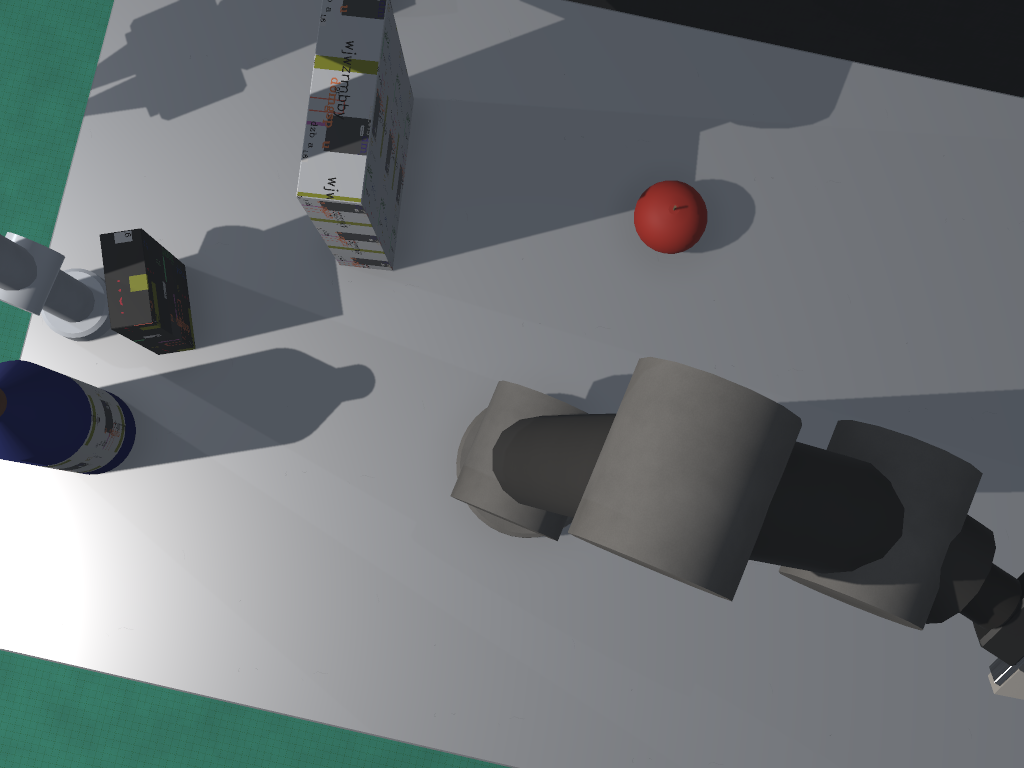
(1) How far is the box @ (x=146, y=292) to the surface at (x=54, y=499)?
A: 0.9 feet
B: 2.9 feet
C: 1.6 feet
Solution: A
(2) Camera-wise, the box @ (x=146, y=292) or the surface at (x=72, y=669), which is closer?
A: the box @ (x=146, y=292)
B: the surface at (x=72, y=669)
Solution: A
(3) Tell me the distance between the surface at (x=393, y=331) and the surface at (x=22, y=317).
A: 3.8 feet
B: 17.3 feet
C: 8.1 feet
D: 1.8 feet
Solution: A
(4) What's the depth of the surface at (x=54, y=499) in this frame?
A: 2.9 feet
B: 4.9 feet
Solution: B
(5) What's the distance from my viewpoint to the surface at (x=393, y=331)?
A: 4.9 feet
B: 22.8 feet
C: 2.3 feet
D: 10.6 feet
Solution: A
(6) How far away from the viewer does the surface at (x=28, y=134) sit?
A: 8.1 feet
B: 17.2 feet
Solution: A
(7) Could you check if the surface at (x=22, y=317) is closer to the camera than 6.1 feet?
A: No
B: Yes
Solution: A
